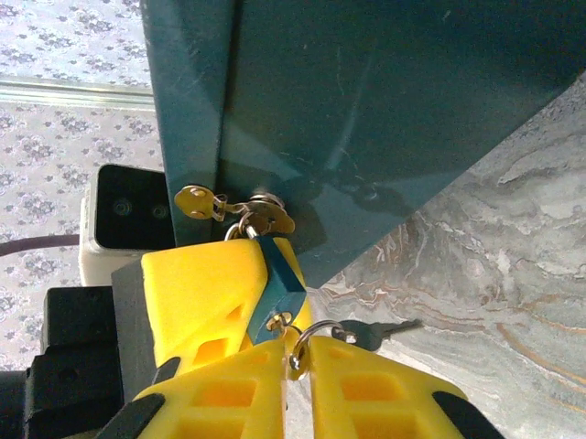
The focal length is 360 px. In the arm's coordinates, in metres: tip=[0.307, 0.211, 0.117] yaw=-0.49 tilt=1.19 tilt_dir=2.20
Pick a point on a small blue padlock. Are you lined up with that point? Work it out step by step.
Small blue padlock: pixel (280, 279)
Spot straight below the gripper: (539, 306)
Error right in the picture ≈ -0.008 m
Error up in the picture ≈ 0.019 m
Picture right, in the arm's axes = (cos(yaw), sin(yaw)) = (cos(-0.49), sin(-0.49)) = (0.882, -0.471)
Picture up, in the arm's axes = (-sin(yaw), cos(yaw)) = (0.471, 0.882)
Move = error right × picture right + error up × picture up = -0.008 × (0.882, -0.471) + 0.019 × (0.471, 0.882) = (0.002, 0.021) m
Target = tip + move = (0.307, 0.211) + (0.002, 0.021) = (0.309, 0.232) m
Distance to move = √(0.002² + 0.021²) = 0.021 m
Lined up (within 0.02 m)? 0.021 ≥ 0.02, so no
